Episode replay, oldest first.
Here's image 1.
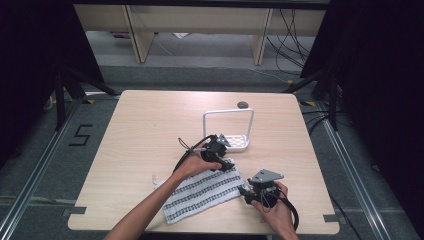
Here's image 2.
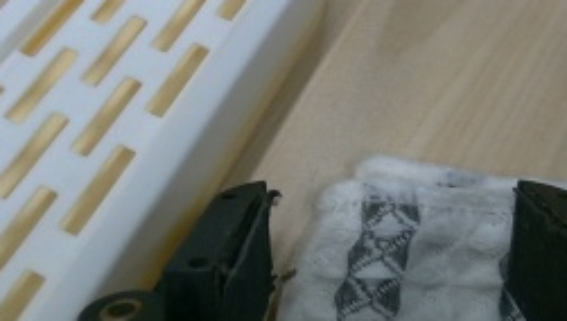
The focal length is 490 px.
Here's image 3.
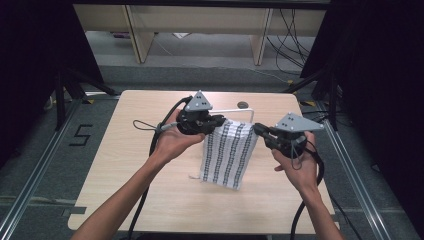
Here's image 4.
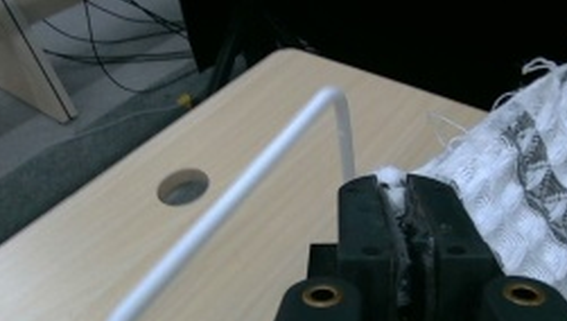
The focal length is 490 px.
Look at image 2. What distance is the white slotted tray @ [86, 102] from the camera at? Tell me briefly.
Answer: I'd say 124 millimeters.
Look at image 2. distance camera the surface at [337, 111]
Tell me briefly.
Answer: 133 millimeters, roughly.
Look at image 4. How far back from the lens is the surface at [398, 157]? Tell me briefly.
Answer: About 466 millimeters.
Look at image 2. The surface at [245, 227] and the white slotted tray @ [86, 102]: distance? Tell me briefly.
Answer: approx 62 millimeters
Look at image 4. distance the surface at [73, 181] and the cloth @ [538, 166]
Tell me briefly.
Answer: 1531 millimeters or so.
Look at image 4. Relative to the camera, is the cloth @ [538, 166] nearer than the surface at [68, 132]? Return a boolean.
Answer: true
